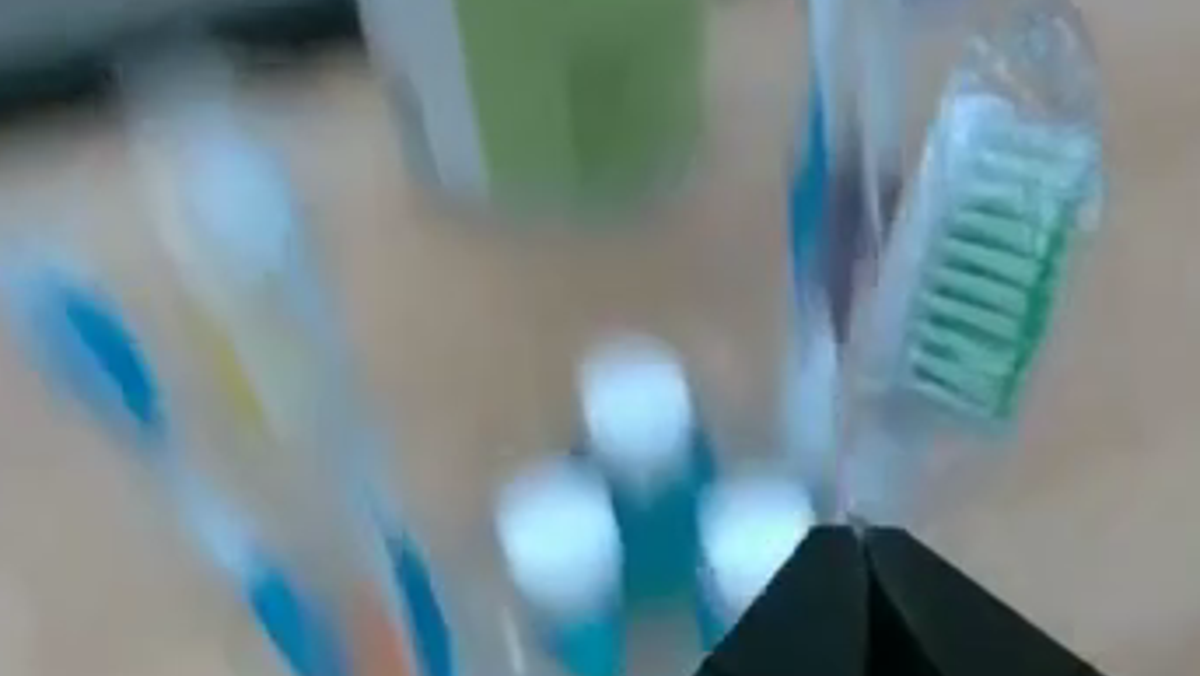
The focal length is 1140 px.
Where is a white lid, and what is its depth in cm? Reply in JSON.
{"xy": [554, 502], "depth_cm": 21.1}
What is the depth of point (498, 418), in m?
0.330
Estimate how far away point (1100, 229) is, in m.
0.376
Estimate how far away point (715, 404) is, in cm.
33.5
